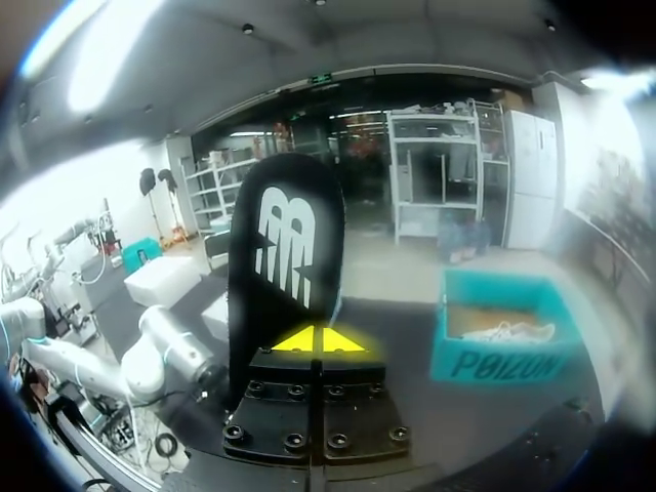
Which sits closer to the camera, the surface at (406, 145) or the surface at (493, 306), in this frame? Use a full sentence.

Weighing the surface at (406, 145) against the surface at (493, 306) for camera distance, the nearer is the surface at (493, 306).

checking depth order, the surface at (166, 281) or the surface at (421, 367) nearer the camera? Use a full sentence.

Comparing the surface at (166, 281) and the surface at (421, 367), the smaller distance from the camera belongs to the surface at (421, 367).

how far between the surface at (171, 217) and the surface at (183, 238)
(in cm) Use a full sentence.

distance from the surface at (171, 217) to the surface at (183, 238) is roughly 57 centimetres

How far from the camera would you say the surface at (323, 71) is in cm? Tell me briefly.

The depth of the surface at (323, 71) is 247 centimetres.

